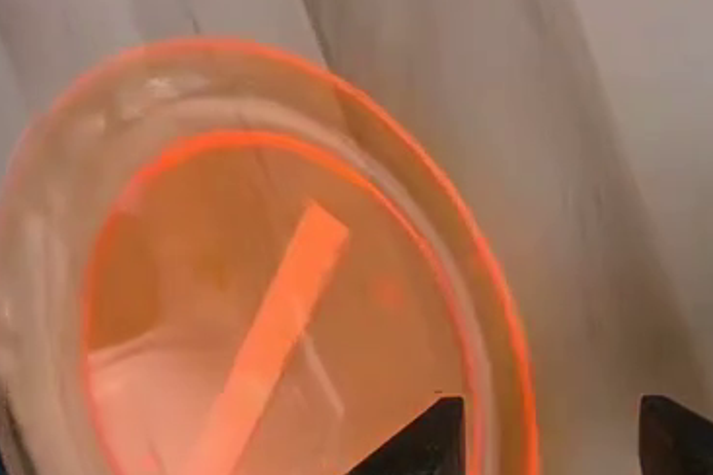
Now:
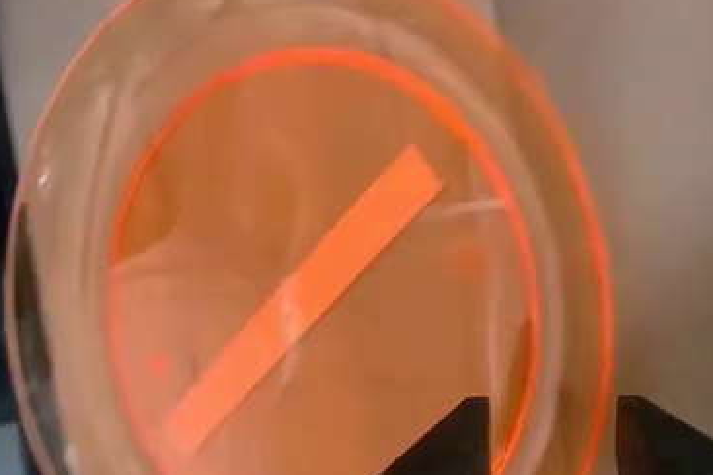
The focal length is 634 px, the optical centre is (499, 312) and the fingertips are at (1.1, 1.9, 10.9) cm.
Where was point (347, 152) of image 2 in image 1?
[258, 221]
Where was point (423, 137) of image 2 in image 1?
[316, 189]
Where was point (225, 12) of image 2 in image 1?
[110, 131]
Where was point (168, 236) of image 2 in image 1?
[127, 334]
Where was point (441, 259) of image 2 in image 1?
[367, 299]
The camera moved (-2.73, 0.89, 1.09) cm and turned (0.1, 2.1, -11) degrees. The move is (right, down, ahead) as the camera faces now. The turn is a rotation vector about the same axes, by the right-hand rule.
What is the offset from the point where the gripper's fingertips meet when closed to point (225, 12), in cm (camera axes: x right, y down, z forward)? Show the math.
In image 1: (110, 131)
Lens distortion: small
Without the rotation = (110, 131) rotated by (-0.1, -2.1, 11) degrees = (121, 53)
Disparity in x = 121 − 225 = -104 px
Pixels from centre = 121 − 499 = -378 px
Depth = (focal length × move right − pixels from centre × move ahead) / disparity = (634 × (-2.73) − (-378) × 1.09) / (-104) = (-1730.82 − (-412.02)) / (-104) = -1318.8 / (-104) = 12.7 cm
Right of the camera = (x − centre x) × depth / focal length = (225 − 499) × 12.7 / 634 = -5.5 cm
Down from the camera = (y − centre y) × depth / focal length = (12 − 312) × 12.7 / 634 = -6.0 cm
From the fingertips = (right, down, depth) − fingertips = (-5.5, -6.0, 12.7) − (1.1, 1.9, 10.9) = (-6.6, -7.9, 1.8) cm
Would the fingertips close on that exact spot? no
